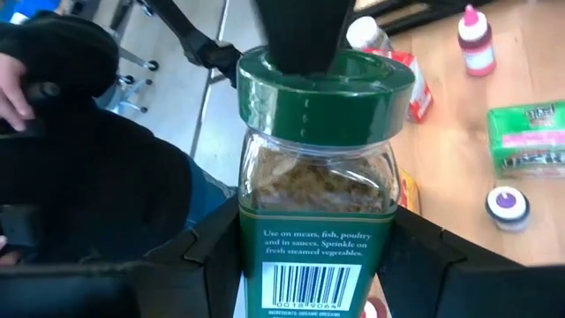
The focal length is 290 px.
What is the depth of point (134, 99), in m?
3.281
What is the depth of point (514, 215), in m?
0.262
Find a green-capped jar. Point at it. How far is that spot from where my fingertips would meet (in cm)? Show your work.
Where the fingertips would meet: at (308, 205), depth: about 10.9 cm
Green-capped jar: at (319, 173), depth: about 6.9 cm
Forward = object depth - fingertip depth = 6.9 - 10.9 = -4.0 cm
Right of the fingertips: about -0.1 cm
Down from the fingertips: about -1.5 cm
Total distance = sqrt(forward^2 + right^2 + down^2) = sqrt((-4.0)^2 + (-0.1)^2 + (-1.5)^2) = 4.3 cm
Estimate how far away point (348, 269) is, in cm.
8.0
